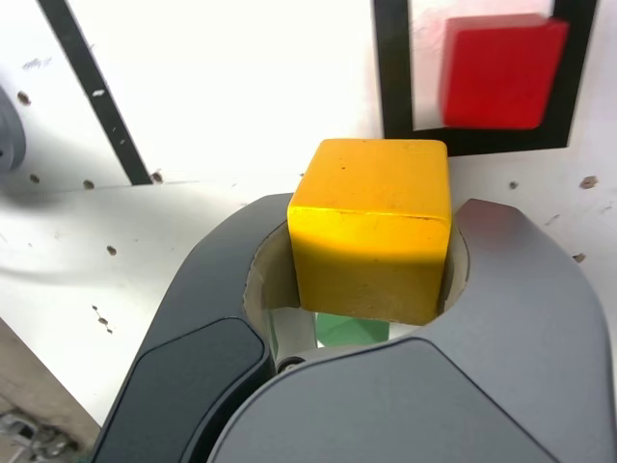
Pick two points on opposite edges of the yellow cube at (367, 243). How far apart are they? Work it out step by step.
True size ≈ 5.4 cm
Endpoints: (366, 318), (370, 139)
Size in pixels = √((370 − 366)² + (318 − 139)²) = 179 px
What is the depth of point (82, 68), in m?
0.24
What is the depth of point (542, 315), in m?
0.07
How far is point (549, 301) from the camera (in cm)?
6.7
